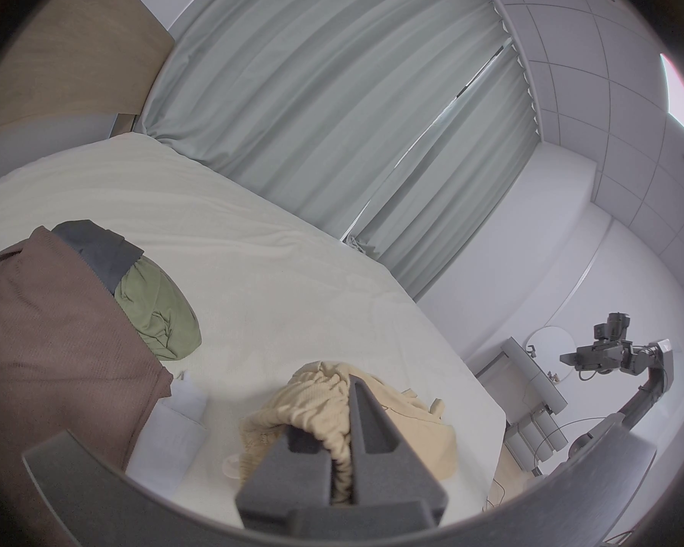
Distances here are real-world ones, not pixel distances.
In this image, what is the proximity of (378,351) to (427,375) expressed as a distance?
0.23 metres

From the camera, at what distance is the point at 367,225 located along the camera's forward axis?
58.28 inches

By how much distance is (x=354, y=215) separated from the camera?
135.4 centimetres

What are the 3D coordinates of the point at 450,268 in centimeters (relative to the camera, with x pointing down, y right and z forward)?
(-5.8, 123.5, 209.9)

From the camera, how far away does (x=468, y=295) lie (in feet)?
6.42

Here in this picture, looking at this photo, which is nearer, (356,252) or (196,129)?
(196,129)

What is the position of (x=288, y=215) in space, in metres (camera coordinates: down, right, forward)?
(-0.324, -0.295, 1.056)

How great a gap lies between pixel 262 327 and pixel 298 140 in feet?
3.32

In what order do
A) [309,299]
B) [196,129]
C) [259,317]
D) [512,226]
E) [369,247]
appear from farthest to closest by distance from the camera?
[512,226] > [369,247] > [196,129] > [309,299] > [259,317]

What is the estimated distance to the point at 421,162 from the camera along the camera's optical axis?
1.27m

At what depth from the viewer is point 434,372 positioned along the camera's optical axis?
24.43 inches

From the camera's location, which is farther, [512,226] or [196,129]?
[512,226]

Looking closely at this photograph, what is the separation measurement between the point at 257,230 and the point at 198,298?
15.61 inches

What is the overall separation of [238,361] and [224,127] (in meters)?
1.05

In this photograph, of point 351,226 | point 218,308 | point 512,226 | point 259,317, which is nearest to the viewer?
point 218,308

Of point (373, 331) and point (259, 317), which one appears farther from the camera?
point (373, 331)

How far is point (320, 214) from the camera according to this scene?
1263mm

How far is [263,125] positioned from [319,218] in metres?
0.65

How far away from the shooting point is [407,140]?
44.09 inches

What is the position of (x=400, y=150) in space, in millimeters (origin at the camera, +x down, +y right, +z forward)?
(-809, 392, 1154)

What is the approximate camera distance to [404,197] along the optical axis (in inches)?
53.34

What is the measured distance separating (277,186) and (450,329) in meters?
2.17

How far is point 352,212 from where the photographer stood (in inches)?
52.27
